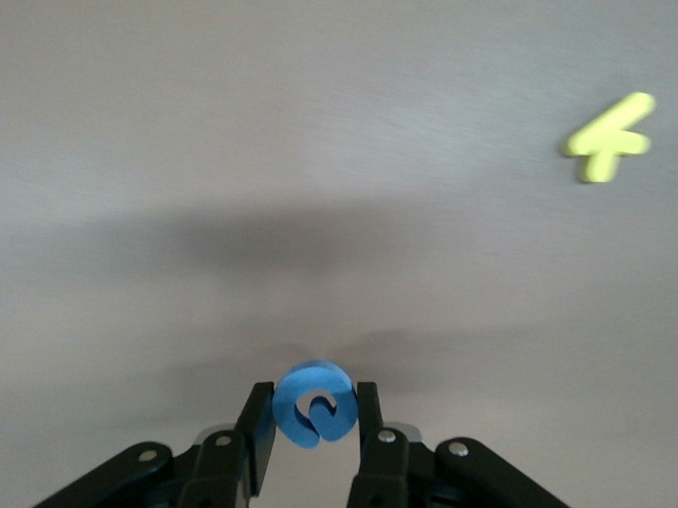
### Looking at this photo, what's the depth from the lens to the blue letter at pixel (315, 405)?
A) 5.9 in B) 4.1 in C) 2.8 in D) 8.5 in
A

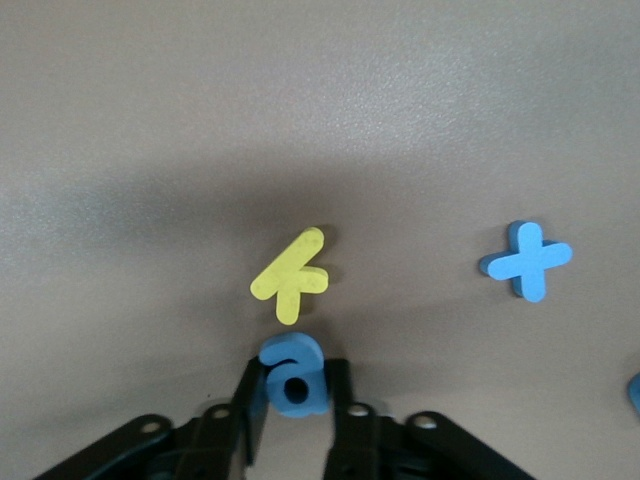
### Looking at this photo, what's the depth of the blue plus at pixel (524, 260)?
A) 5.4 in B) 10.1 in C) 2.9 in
A

